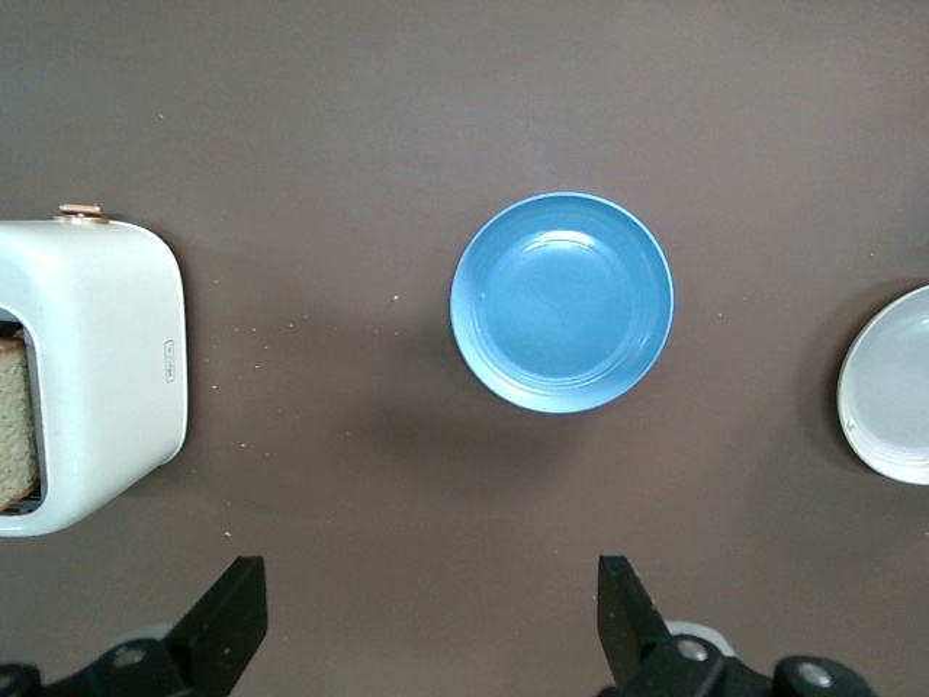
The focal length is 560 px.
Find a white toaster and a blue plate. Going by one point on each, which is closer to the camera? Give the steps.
White toaster: pixel (92, 289), depth ≈ 39.4 cm
Blue plate: pixel (562, 291), depth ≈ 51.9 cm
Depths: 39.4 < 51.9
Closer to the camera: white toaster
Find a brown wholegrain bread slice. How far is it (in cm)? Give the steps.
Location: (18, 427)
Edge pixels: (19, 339), (19, 498)
Span in the image = 498 − 339 = 159 px
Real span ≈ 11.1 cm
Distance from the camera = focal length × real span ÷ span in the image = 560 × 11.1 ÷ 159 = 39.1 cm
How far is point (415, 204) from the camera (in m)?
0.51
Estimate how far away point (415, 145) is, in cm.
49.7
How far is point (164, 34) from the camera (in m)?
0.48
